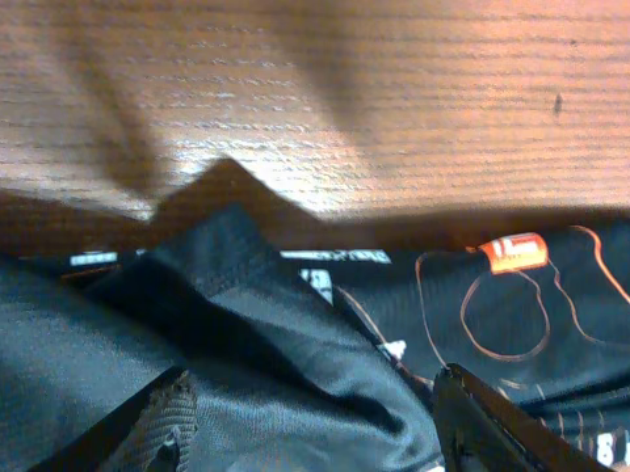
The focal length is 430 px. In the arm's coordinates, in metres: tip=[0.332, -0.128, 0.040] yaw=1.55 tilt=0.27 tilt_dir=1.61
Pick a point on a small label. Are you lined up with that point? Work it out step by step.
Small label: at (517, 253)
Going straight down, the gripper lands at: (283, 309)
Error right in the image ≈ 0.086 m
Error up in the image ≈ 0.003 m
Image right, in the arm's axes = (cos(yaw), sin(yaw)) = (cos(1.55), sin(1.55)) = (0.021, 1.000)
Image up, in the arm's axes = (-sin(yaw), cos(yaw)) = (-1.000, 0.021)
Move = error right * image right + error up * image up = 0.086 * (0.021, 1.000) + 0.003 * (-1.000, 0.021) = (-0.001, 0.086) m
New position = tip + move = (0.332, -0.128) + (-0.001, 0.086) = (0.331, -0.042) m
Length of the move = sqrt((-0.001)^2 + 0.086^2) = 0.086 m
Lined up (within 0.02 m)? 0.086 >= 0.02, so no
